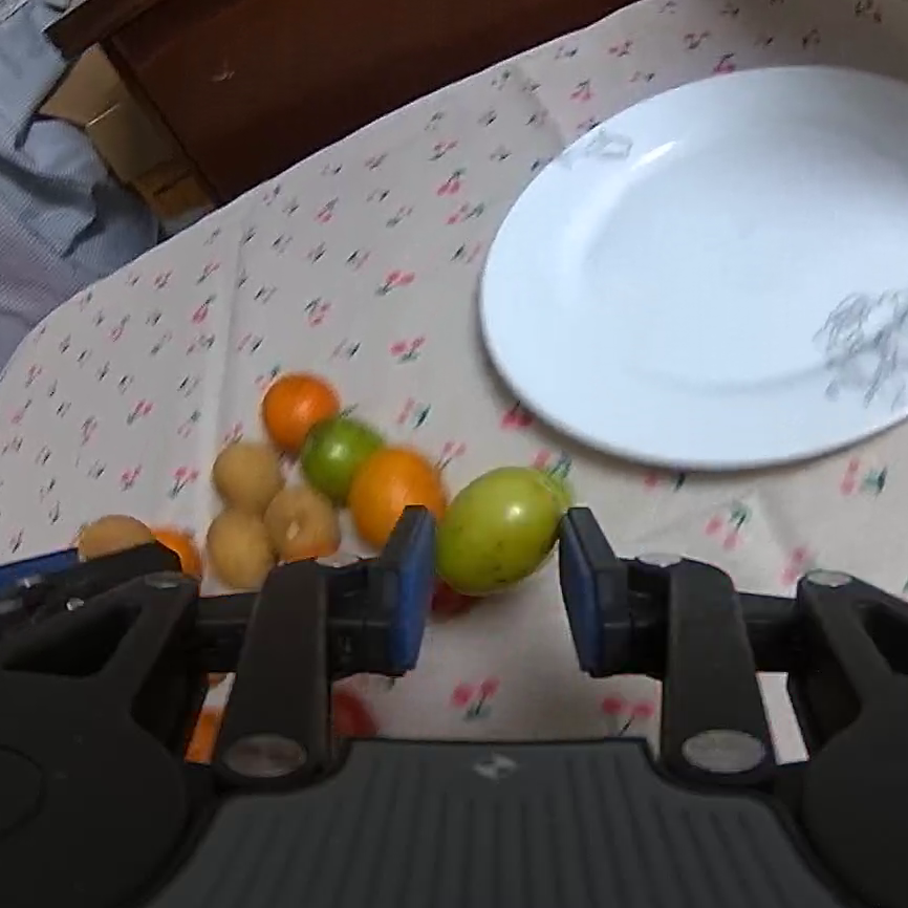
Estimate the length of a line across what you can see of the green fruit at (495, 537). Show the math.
Real span ≈ 3.9 cm
Edge pixels: (472, 597), (522, 468)
Apparent span = sqrt((522 - 472)^2 + (597 - 468)^2) = 138 px
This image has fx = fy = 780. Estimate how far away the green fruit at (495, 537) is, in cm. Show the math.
Depth = focal length * real span / apparent span = 780 * 3.9 / 138 = 22.0 cm
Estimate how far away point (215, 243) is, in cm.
45.2
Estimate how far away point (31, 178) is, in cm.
61.8
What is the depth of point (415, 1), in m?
0.449
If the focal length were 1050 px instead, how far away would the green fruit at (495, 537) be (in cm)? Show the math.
Depth = focal length * real span / apparent span = 1050 * 3.9 / 138 = 29.7 cm
